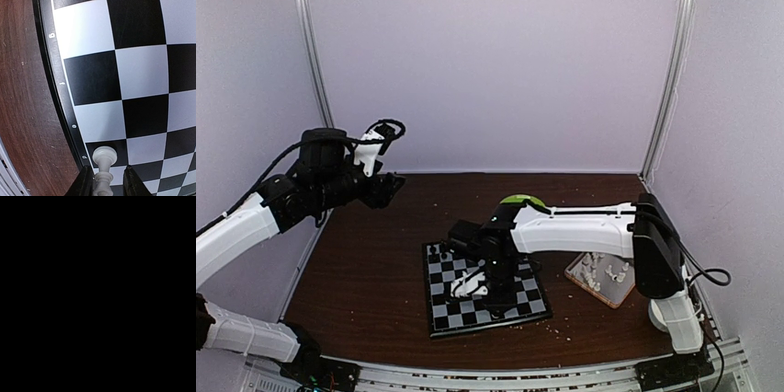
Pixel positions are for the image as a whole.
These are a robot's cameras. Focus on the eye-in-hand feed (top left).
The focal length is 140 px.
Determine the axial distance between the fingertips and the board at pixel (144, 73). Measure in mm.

17 mm.

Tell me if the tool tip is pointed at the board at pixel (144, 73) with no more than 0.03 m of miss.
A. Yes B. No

B. No

